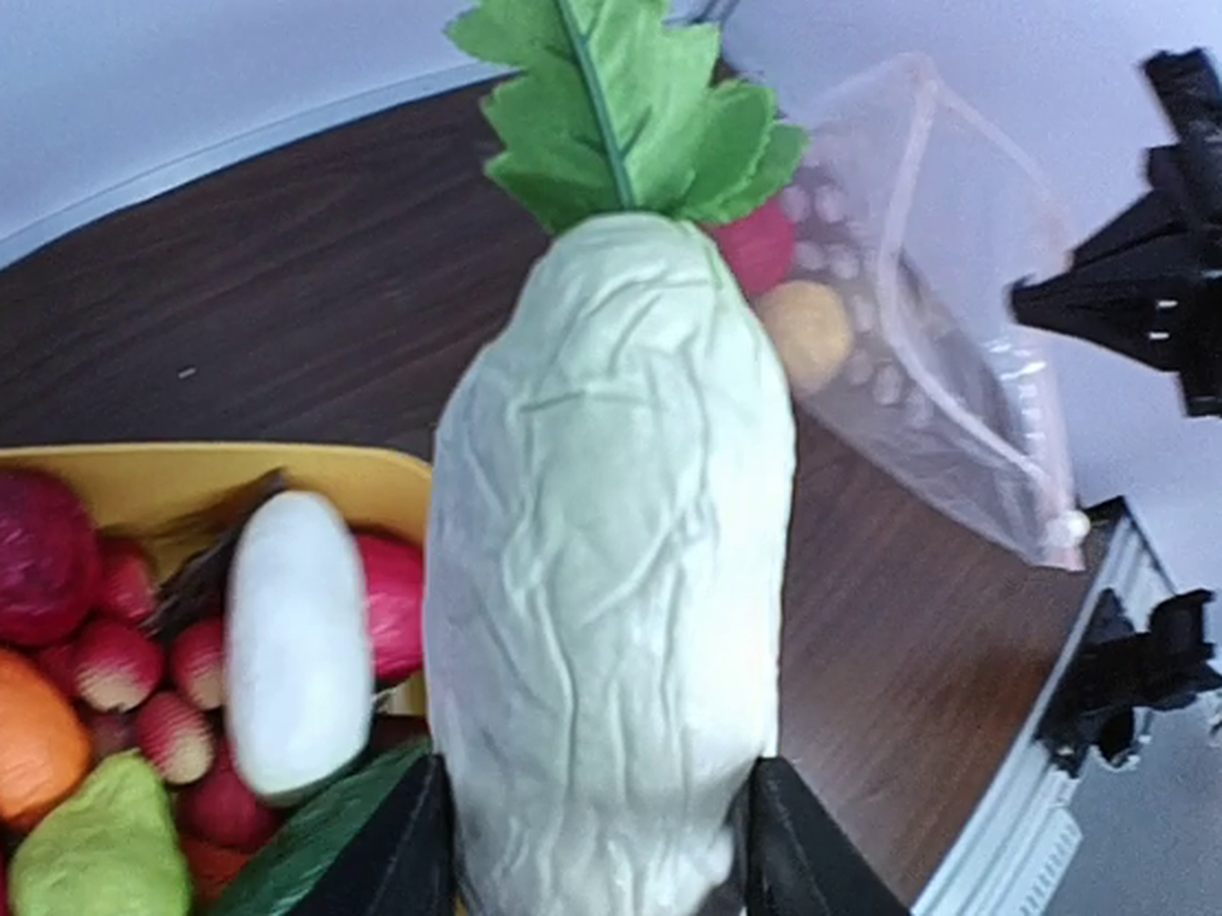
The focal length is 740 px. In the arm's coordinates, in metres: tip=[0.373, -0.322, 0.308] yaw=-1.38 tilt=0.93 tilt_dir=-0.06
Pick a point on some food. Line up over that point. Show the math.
Food: at (296, 628)
Where the gripper would land: (598, 794)
Offset right in the image ~ -0.056 m
Offset up in the image ~ 0.047 m
Image right, in the arm's axes = (cos(yaw), sin(yaw)) = (cos(-1.38), sin(-1.38)) = (0.190, -0.982)
Image up, in the arm's axes = (-sin(yaw), cos(yaw)) = (0.982, 0.190)
Move = offset right * image right + offset up * image up = -0.056 * (0.190, -0.982) + 0.047 * (0.982, 0.190) = (0.036, 0.064) m
New position = tip + move = (0.373, -0.322) + (0.036, 0.064) = (0.409, -0.258) m
Distance to move = sqrt(0.036**2 + 0.064**2) = 0.073 m
Lined up to begin with (within 0.02 m)? 0.073 >= 0.02, so no
